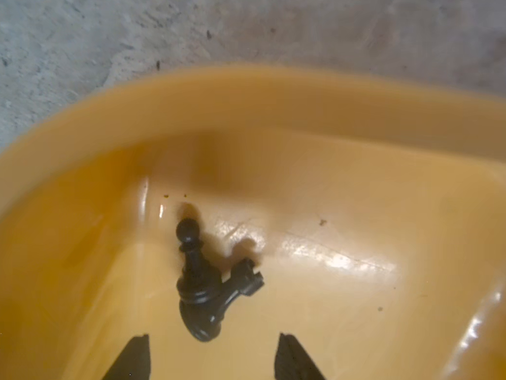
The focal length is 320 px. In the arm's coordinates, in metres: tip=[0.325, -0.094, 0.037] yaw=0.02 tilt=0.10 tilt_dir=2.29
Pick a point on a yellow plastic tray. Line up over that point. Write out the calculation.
Yellow plastic tray: at (467, 236)
Spot straight below the gripper: (214, 297)
Gap right in the image ≈ 0.083 m
Gap up in the image ≈ 0.022 m
Image right, in the arm's axes = (cos(yaw), sin(yaw)) = (cos(0.02), sin(0.02)) = (1.000, 0.020)
Image up, in the arm's axes = (-sin(yaw), cos(yaw)) = (-0.020, 1.000)
Move = gap right × image right + gap up × image up = 0.083 × (1.000, 0.020) + 0.022 × (-0.020, 1.000) = (0.083, 0.024) m
New position = tip + move = (0.325, -0.094) + (0.083, 0.024) = (0.408, -0.070) m
Distance to move = √(0.083² + 0.024²) = 0.086 m
Already lined up (within 0.02 m)? 0.086 ≥ 0.02, so no
